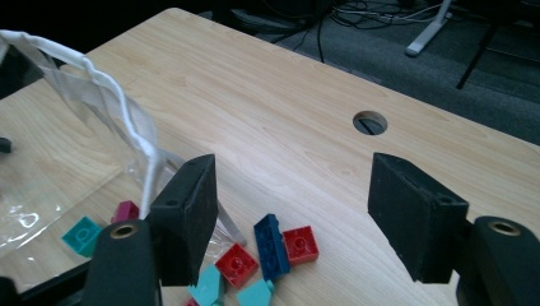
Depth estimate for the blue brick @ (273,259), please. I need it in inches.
Estimated at 11.1 in.
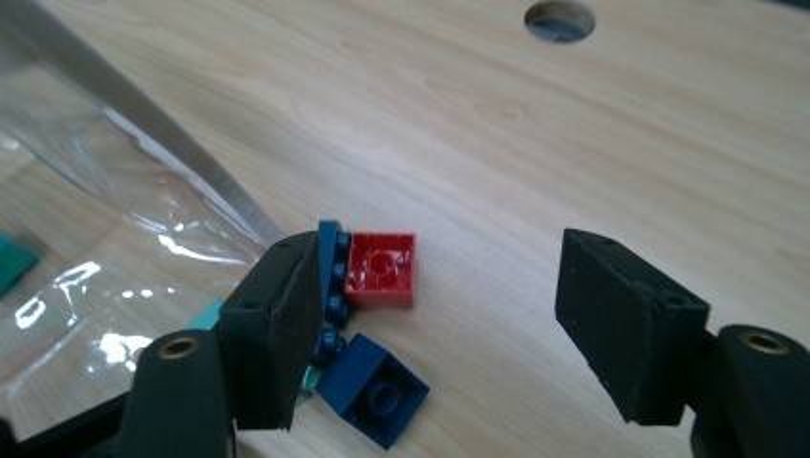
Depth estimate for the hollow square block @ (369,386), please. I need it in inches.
Estimated at 6.8 in.
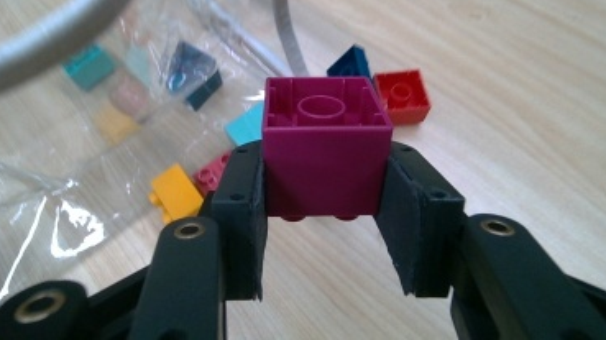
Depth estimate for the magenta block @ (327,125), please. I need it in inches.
Estimated at 3.7 in.
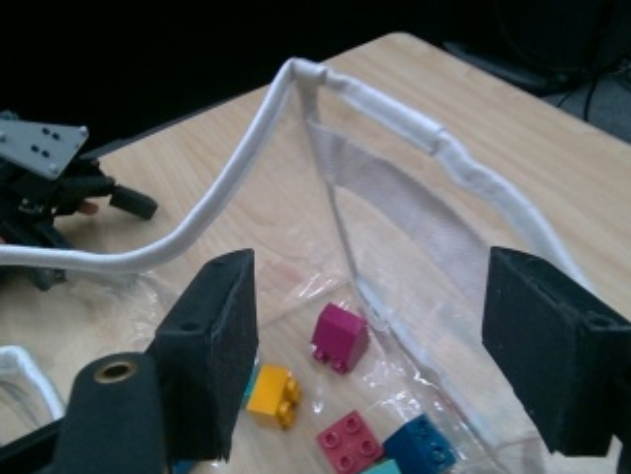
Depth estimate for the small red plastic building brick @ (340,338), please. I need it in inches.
Estimated at 12.1 in.
